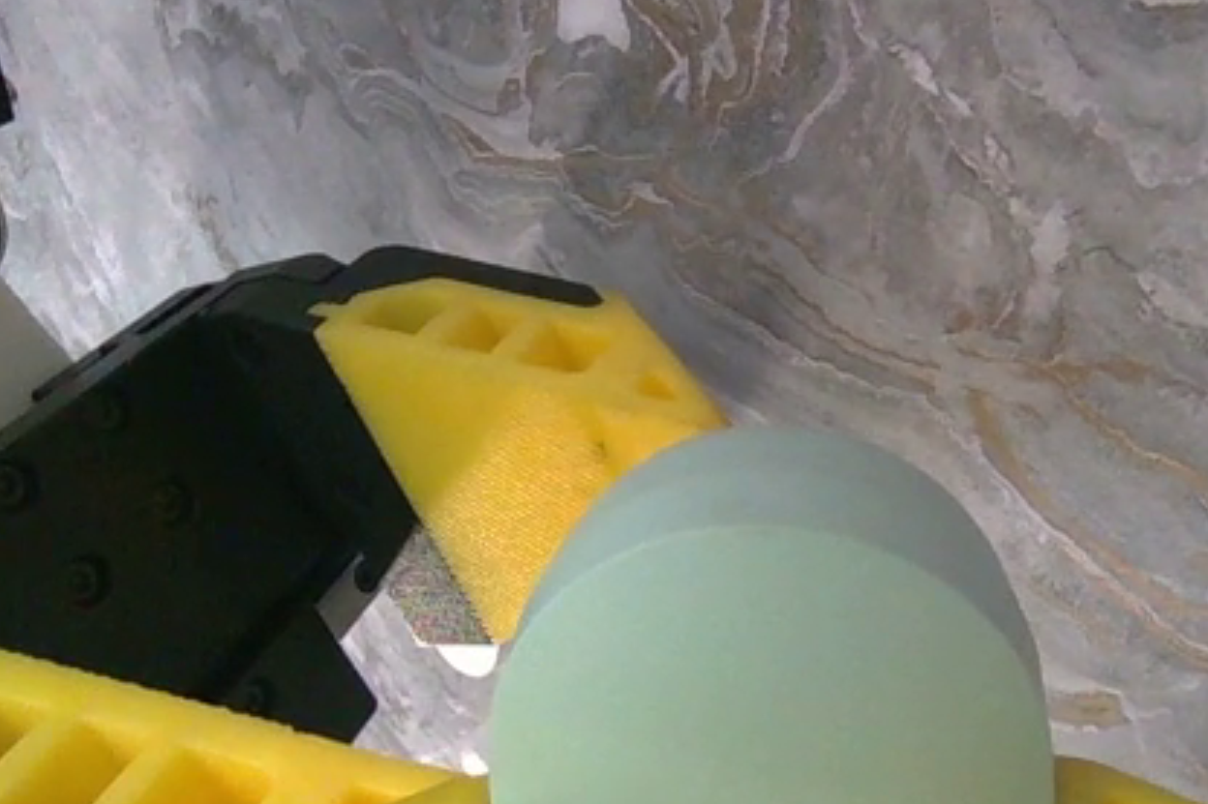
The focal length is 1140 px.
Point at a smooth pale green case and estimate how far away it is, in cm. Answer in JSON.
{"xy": [770, 750], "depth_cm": 7.4}
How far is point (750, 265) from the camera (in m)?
0.199
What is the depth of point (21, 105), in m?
0.492
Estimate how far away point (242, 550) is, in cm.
16.5
